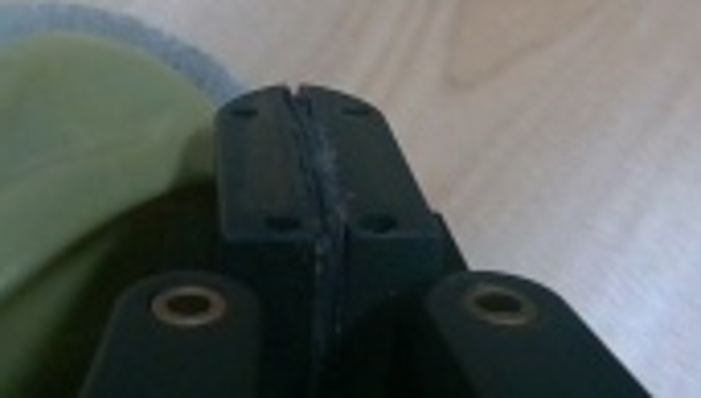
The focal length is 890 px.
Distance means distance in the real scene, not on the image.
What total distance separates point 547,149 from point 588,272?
0.069ft

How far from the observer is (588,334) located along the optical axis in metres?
0.07

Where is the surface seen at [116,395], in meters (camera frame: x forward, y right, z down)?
(0.063, -0.017, 0.014)

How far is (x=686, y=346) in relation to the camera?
146 mm

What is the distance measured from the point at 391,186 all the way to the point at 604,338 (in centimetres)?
6.5

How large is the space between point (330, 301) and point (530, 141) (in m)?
0.08

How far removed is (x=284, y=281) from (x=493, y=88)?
0.08 meters

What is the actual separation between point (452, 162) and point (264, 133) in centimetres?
5.4

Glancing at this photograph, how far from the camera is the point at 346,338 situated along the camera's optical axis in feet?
0.29

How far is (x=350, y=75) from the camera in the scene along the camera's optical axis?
0.498ft

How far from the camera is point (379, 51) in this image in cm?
15.4

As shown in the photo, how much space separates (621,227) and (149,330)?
99mm

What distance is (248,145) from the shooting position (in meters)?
0.10

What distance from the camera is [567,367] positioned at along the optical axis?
7.1 centimetres

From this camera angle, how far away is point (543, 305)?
0.08m

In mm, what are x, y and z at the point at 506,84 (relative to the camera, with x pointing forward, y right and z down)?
(156, 26, -20)

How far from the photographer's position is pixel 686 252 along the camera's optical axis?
0.15 meters

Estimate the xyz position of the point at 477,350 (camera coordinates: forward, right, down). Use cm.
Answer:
(7.2, 0.9, 1.2)
